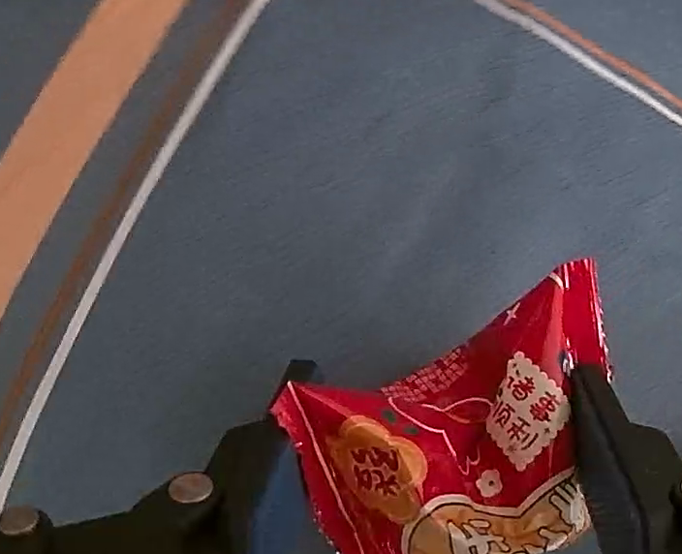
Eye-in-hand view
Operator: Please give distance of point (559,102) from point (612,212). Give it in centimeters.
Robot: 4.2
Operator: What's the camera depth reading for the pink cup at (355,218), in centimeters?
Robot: Not in view.
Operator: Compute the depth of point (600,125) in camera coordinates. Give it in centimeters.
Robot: 18.8
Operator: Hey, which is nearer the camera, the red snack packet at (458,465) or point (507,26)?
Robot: red snack packet at (458,465)
